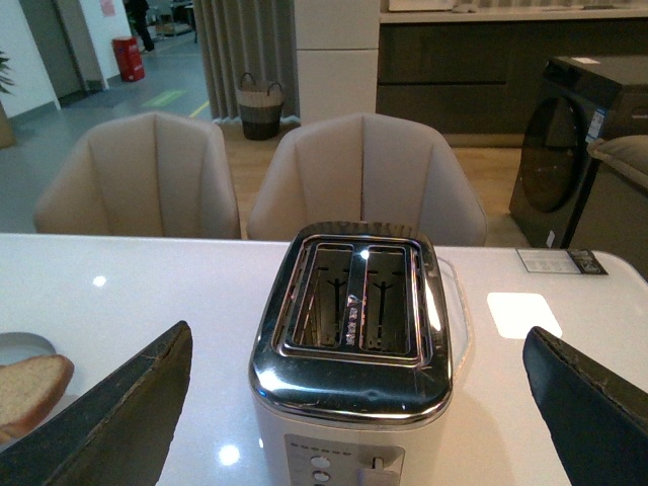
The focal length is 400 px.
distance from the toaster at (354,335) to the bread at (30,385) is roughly 0.34 m
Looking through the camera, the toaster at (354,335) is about 0.32 m away.
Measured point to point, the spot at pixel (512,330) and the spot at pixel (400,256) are 0.28 m apart.
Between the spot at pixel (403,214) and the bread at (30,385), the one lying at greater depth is the spot at pixel (403,214).
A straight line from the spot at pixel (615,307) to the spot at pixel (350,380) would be 0.56 m long.
